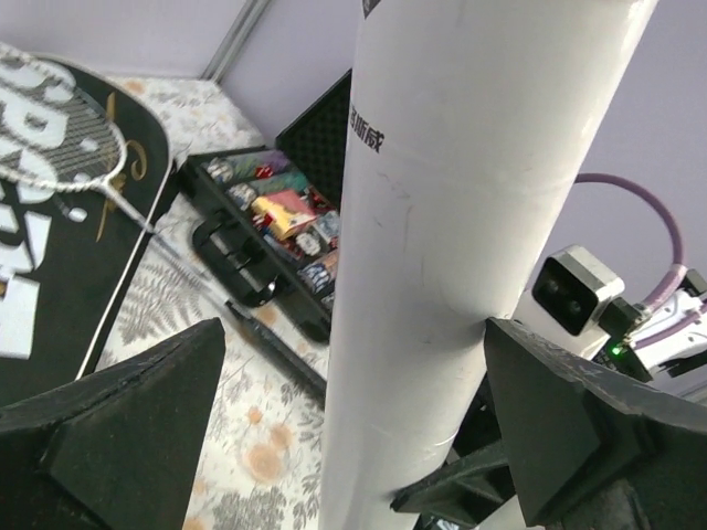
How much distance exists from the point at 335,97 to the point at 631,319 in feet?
2.226

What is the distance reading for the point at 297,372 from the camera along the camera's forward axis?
1.974ft

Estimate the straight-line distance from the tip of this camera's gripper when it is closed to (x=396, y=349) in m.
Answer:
0.015

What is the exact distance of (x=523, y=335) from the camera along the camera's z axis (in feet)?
0.403

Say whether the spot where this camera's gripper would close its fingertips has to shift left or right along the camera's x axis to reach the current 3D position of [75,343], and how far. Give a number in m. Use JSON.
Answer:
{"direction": "left", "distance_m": 0.256}

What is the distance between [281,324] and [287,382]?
3.54 inches

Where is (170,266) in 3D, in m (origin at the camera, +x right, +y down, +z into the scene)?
(-0.227, 0.002, 0.593)

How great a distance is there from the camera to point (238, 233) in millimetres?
658

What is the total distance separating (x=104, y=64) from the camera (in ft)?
2.498

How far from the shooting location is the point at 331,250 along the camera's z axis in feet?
2.433

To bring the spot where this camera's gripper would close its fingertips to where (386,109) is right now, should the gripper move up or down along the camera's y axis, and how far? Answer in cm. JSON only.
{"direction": "up", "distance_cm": 5.8}

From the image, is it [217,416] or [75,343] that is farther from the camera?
[217,416]

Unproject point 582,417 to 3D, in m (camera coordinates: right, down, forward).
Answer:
(0.041, 0.027, 0.083)

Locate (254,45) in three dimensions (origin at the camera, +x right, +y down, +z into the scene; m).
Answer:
(-0.193, -0.429, 0.933)

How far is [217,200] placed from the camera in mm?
658

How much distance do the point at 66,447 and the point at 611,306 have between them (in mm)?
272

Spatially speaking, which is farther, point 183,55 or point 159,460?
point 183,55

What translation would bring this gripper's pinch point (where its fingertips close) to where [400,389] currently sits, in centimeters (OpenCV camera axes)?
(1.6, 2.3, 1.6)

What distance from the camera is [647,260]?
758 mm

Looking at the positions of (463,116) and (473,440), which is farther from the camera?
(473,440)

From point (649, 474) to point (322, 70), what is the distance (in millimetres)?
925

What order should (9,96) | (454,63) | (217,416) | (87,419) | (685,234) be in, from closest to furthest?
(87,419) < (454,63) < (217,416) < (9,96) < (685,234)

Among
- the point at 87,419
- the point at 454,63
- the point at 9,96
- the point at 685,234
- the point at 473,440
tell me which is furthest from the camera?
the point at 685,234

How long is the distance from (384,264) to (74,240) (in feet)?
1.588

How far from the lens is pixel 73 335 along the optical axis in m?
0.441

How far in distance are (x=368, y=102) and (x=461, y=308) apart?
0.064 meters

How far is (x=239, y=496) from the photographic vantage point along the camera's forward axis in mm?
465
